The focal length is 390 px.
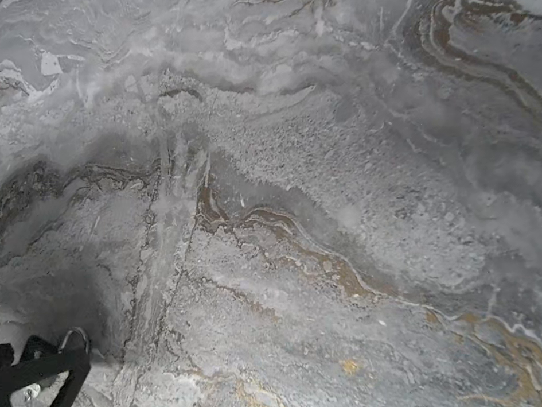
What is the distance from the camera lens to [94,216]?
0.960 ft

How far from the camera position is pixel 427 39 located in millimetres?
214

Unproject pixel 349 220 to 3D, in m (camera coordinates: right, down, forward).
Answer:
(0.040, 0.009, 0.217)

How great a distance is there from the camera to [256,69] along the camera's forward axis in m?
0.252

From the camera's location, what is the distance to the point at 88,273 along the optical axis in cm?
28.8

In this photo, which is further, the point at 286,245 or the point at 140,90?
the point at 140,90

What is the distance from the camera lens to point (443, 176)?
0.203 meters

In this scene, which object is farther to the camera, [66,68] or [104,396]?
[66,68]

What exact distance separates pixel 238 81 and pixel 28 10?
26.3 cm

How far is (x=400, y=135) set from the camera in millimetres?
213

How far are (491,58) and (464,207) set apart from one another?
0.067 meters

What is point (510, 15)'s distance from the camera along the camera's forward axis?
0.201 m

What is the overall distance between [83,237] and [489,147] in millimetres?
276

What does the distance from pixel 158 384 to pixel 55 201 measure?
17.2 cm

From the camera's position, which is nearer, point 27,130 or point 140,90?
point 140,90

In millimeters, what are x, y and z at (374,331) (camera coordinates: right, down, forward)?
(52, 62, 205)

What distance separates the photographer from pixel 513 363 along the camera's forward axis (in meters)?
0.182

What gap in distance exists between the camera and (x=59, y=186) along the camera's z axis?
1.030 ft

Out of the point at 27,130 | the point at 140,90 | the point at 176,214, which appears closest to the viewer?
the point at 176,214

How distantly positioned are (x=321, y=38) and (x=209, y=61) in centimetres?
7.8

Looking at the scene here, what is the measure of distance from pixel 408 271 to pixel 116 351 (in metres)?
0.205

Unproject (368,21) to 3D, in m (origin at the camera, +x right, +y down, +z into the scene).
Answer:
(0.052, -0.094, 0.227)

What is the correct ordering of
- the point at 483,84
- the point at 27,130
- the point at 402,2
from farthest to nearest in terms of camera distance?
the point at 27,130
the point at 402,2
the point at 483,84
